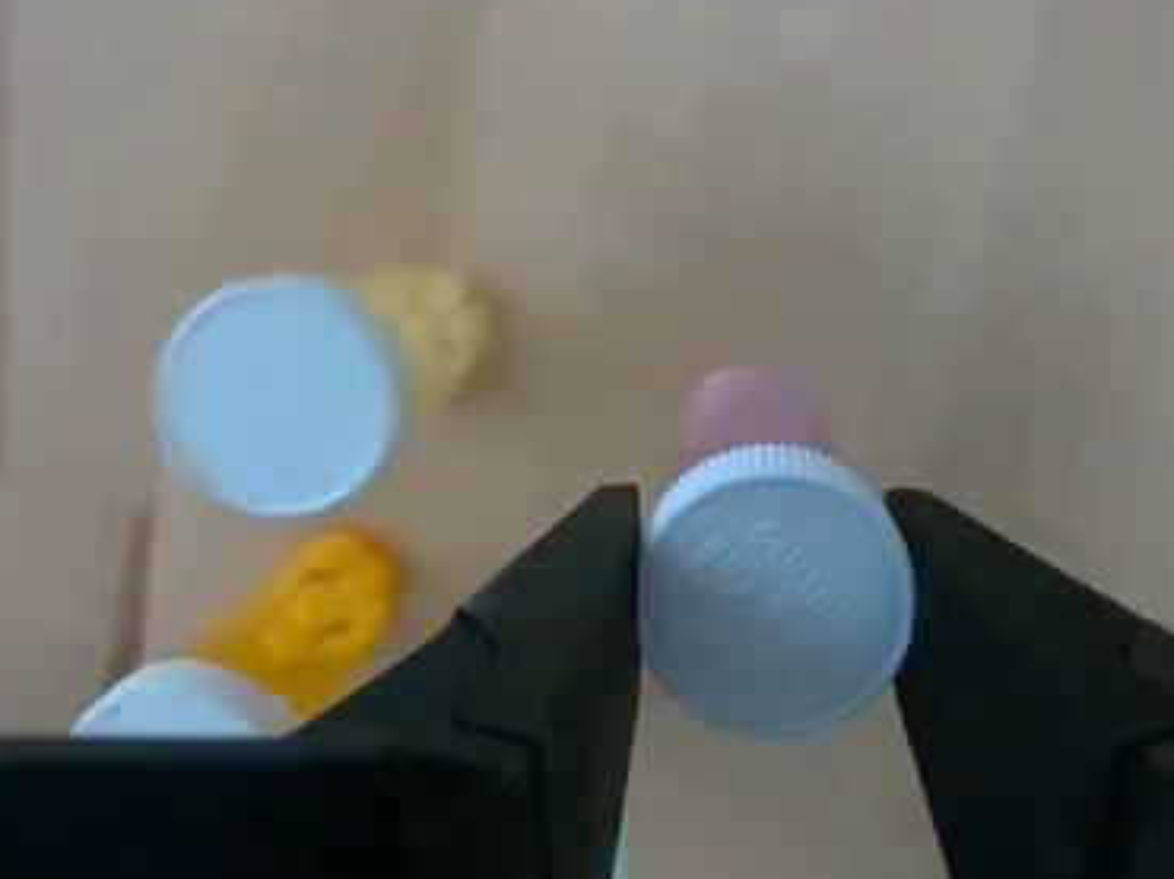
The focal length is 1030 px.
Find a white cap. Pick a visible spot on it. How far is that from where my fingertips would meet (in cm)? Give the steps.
Where the fingertips would meet: pixel (780, 540), depth ≈ 11.0 cm
White cap: pixel (775, 585), depth ≈ 8.8 cm
Ahead = object depth − fingertip depth = 8.8 − 11.0 = -2.2 cm
Right of the fingertips ≈ -0.2 cm
Down from the fingertips ≈ 0.0 cm
Total distance = √(ahead² + right² + down²) = √((-2.2)² + (-0.2)² + 0.0²) = 2.2 cm
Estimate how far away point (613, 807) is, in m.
0.08
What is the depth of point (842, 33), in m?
0.16
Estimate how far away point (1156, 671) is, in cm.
6.6
